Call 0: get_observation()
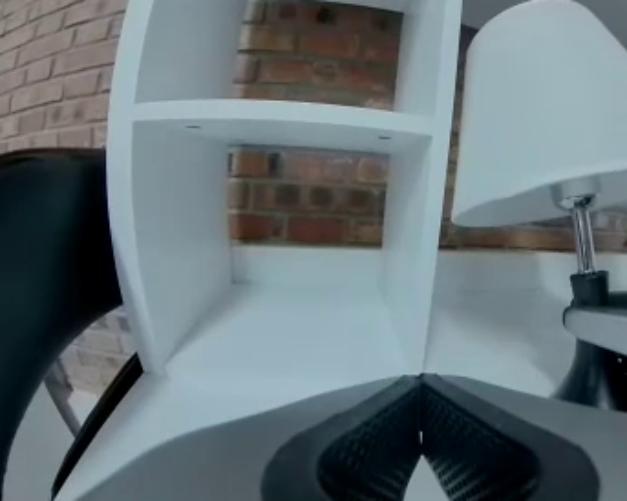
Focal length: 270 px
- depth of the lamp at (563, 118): 10.4 cm.
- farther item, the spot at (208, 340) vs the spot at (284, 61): The spot at (284, 61).
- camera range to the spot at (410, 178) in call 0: 26.4 cm.
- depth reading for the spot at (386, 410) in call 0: 8.2 cm.
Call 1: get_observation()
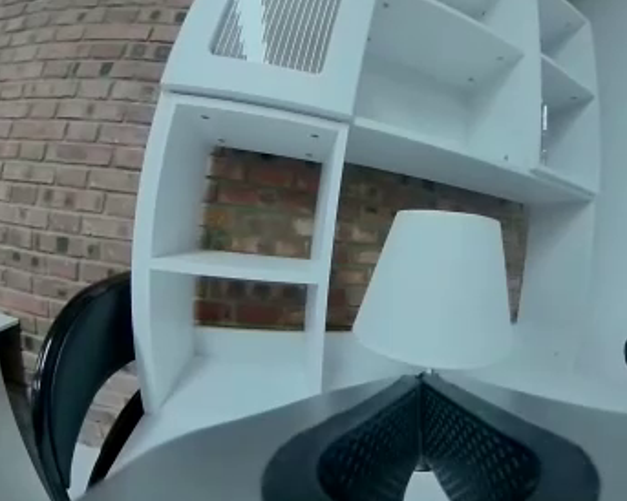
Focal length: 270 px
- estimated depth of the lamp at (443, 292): 26.0 cm.
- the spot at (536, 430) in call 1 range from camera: 4.9 cm.
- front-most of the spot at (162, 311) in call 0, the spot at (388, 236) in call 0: The spot at (162, 311) in call 0.
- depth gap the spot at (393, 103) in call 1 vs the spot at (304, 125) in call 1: 22.8 cm.
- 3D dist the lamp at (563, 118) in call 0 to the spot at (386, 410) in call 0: 17.7 cm.
